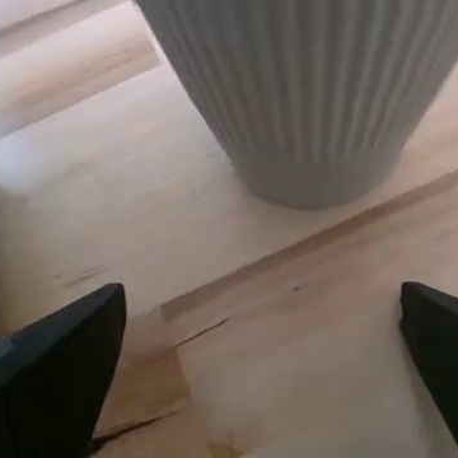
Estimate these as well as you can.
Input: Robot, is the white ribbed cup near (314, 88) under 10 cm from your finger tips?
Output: yes
